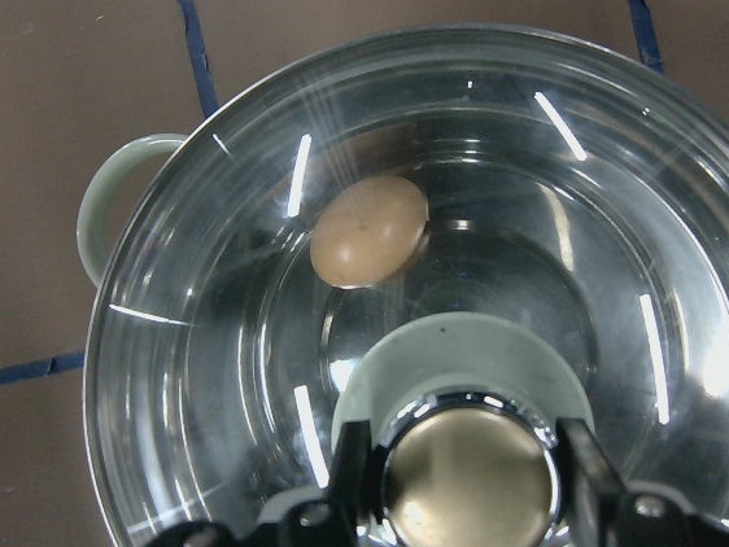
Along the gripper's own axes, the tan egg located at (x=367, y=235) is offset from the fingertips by 0.034 m left, 0.050 m up and 0.102 m forward.
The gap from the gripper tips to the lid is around 0.124 m.
